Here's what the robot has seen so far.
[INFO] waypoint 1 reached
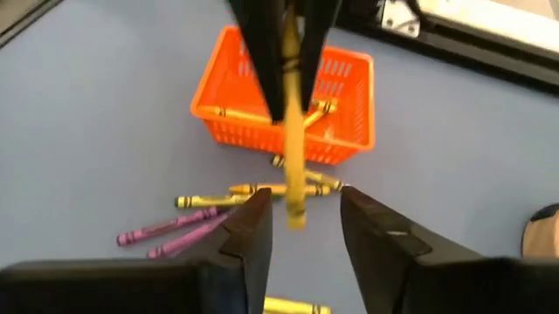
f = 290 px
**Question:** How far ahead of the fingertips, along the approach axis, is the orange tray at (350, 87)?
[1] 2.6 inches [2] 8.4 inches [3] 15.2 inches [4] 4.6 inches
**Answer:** [2]

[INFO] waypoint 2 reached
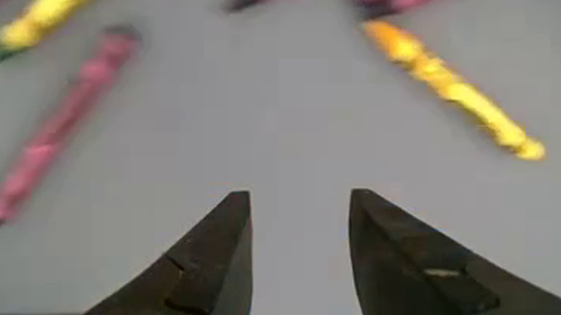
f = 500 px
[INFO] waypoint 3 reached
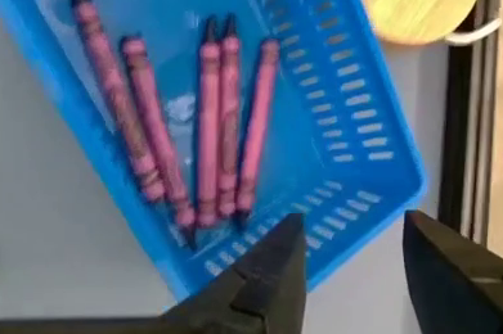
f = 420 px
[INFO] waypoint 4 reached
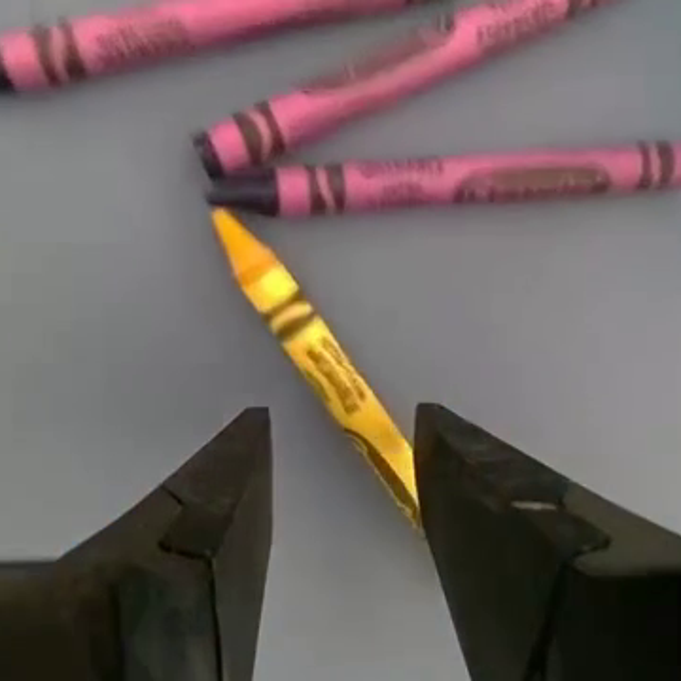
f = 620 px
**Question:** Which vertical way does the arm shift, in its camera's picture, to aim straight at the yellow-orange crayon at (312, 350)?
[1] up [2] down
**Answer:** [1]

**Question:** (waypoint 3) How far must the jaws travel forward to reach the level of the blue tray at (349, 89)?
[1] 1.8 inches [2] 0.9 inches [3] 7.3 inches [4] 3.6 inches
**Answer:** [4]

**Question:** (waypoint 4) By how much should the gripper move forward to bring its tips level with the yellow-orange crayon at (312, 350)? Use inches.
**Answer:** 0.3 inches.

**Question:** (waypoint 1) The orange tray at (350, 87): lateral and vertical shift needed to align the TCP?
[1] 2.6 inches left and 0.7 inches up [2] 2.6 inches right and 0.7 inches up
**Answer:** [2]

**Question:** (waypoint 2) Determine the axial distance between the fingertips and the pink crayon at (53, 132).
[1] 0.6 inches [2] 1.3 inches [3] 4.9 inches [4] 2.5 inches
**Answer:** [4]

